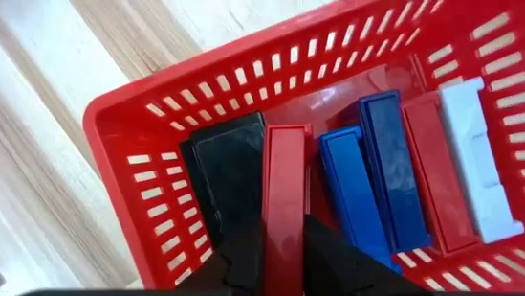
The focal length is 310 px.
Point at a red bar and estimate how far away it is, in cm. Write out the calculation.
Pixel: (448, 218)
Edge pixels: (415, 98), (459, 251)
Size in pixels = √((459 − 415)² + (251 − 98)²) = 159 px
Real size ≈ 6.1 cm
Depth = focal length × real size ÷ size in pixels = 310 × 6.1 ÷ 159 = 11.9 cm
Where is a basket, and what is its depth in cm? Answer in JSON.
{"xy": [348, 52], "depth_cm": 12.6}
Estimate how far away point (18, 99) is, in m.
0.163
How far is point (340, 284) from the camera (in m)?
0.064
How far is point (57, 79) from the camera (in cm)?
16.1
